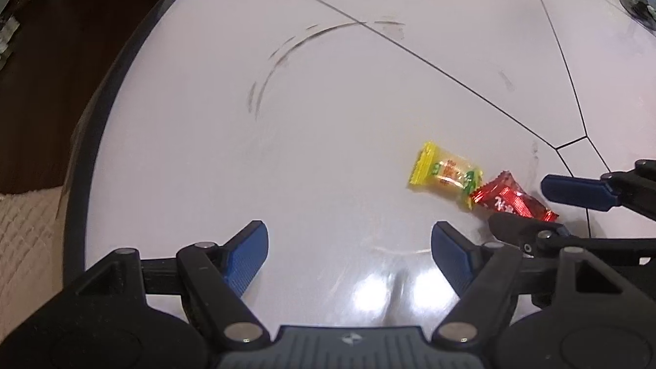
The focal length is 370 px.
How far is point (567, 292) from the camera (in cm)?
6.6
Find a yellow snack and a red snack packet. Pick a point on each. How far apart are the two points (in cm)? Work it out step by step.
Yellow snack: pixel (446, 170), depth: about 22.5 cm
Red snack packet: pixel (503, 194), depth: about 21.4 cm
Offset across the image: about 3.9 cm
Depth offset = 22.5 - 21.4 = 1.1 cm
Total distance = sqrt(offset across the image^2 + depth offset^2) = sqrt(3.9^2 + 1.1^2) = 4.1 cm
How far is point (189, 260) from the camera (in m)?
0.087
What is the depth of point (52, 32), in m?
1.351
